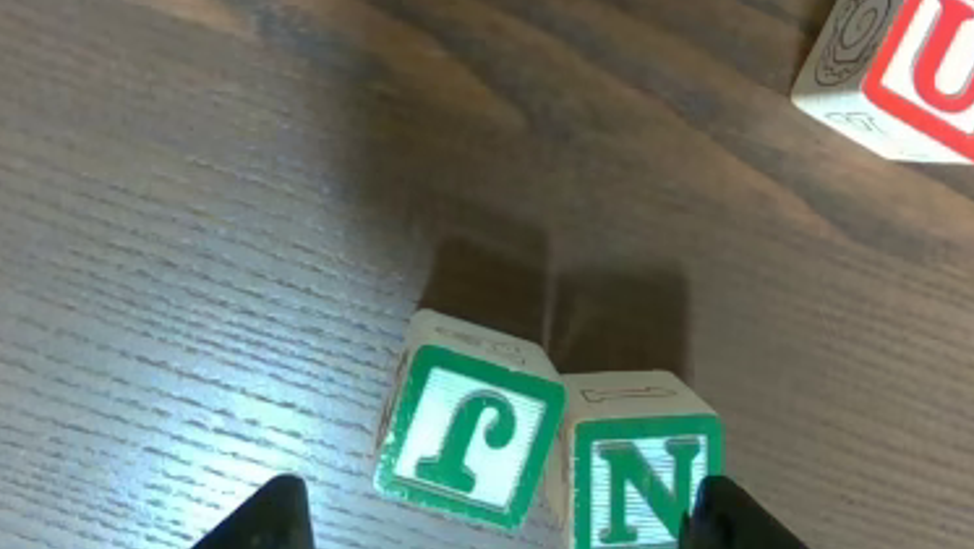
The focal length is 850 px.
Q: Which way and how far, on each of its three axes, should the hand travel to reach the block at pixel (x=930, y=50)? (in cm)
A: 8.4 cm to the right, 3.2 cm up and 8.8 cm forward to get there.
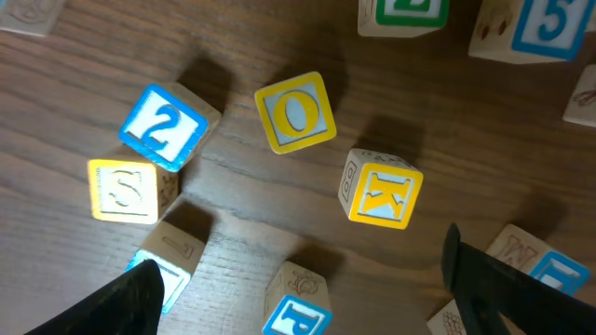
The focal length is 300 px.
Q: Which way and how far, on each of its three axes, should the hand travel to reach the cube at pixel (x=382, y=180)? (in cm)
A: 4.1 cm to the right, 0.5 cm up and 5.7 cm forward to get there.
